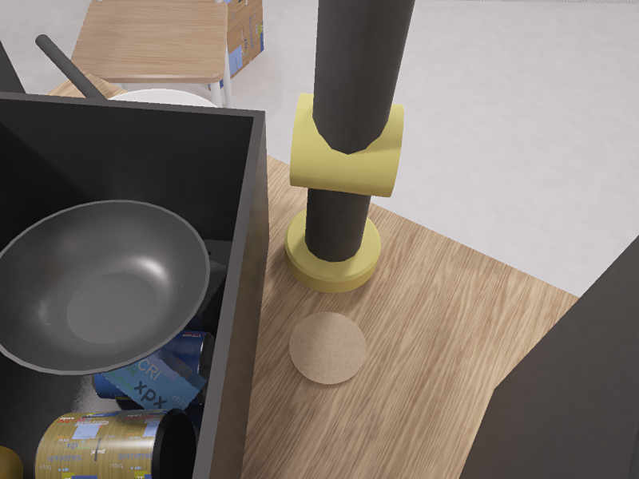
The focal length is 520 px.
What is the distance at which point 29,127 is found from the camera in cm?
53.9

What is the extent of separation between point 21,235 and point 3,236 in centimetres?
17.2

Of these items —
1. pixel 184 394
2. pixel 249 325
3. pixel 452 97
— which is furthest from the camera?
pixel 452 97

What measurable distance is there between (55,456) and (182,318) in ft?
0.474

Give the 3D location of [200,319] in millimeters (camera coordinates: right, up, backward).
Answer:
(-127, -85, -550)

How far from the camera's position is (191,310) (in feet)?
1.381

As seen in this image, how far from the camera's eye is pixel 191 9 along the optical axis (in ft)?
5.477

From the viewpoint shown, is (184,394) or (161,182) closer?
(184,394)

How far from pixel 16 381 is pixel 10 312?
19.4 cm

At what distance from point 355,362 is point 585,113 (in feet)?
6.739

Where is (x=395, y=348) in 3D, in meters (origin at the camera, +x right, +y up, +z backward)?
(0.091, -0.130, -0.616)

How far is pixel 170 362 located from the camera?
48.0cm

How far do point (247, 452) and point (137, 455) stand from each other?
0.164 metres

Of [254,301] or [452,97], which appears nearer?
[254,301]

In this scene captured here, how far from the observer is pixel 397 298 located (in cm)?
65.7

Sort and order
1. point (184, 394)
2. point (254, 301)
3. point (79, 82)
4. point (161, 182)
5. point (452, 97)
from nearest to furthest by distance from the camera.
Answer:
point (184, 394) → point (254, 301) → point (161, 182) → point (79, 82) → point (452, 97)

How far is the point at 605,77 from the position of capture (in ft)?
7.763

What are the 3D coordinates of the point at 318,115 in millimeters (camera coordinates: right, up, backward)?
(-1, 113, -470)

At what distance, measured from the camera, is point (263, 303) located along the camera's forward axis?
2.104ft

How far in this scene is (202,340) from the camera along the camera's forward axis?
529 mm

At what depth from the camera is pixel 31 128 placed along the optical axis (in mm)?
540

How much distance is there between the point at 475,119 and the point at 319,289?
5.638ft
